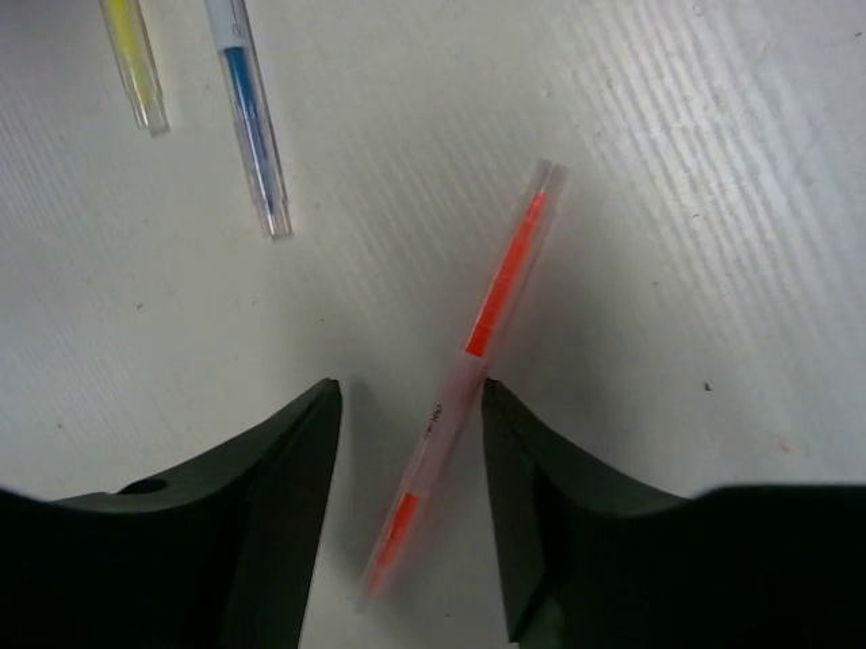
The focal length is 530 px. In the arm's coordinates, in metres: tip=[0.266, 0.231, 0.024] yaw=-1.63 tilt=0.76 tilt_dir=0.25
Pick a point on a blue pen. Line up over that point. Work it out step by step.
Blue pen: at (230, 23)
Going straight down, the gripper lands at: (422, 381)
Error right in the picture ≈ -0.057 m
Error up in the picture ≈ 0.104 m
Picture right, in the arm's axes = (cos(yaw), sin(yaw)) = (cos(-1.63), sin(-1.63)) = (-0.059, -0.998)
Picture up, in the arm's axes = (-sin(yaw), cos(yaw)) = (0.998, -0.059)
Move = error right · picture right + error up · picture up = -0.057 · (-0.059, -0.998) + 0.104 · (0.998, -0.059) = (0.107, 0.051) m
Goal = tip + move = (0.266, 0.231) + (0.107, 0.051) = (0.373, 0.282) m
Length of the move = √(0.107² + 0.051²) = 0.119 m
Already lined up (within 0.02 m)? 0.119 ≥ 0.02, so no
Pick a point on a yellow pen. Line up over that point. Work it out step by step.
Yellow pen: at (125, 20)
Going straight down, the gripper lands at: (422, 381)
Error right in the picture ≈ -0.097 m
Error up in the picture ≈ 0.109 m
Picture right, in the arm's axes = (cos(yaw), sin(yaw)) = (cos(-1.63), sin(-1.63)) = (-0.059, -0.998)
Picture up, in the arm's axes = (-sin(yaw), cos(yaw)) = (0.998, -0.059)
Move = error right · picture right + error up · picture up = -0.097 · (-0.059, -0.998) + 0.109 · (0.998, -0.059) = (0.115, 0.090) m
Goal = tip + move = (0.266, 0.231) + (0.115, 0.090) = (0.381, 0.321) m
Length of the move = √(0.115² + 0.090²) = 0.146 m
Already lined up (within 0.02 m)? 0.146 ≥ 0.02, so no
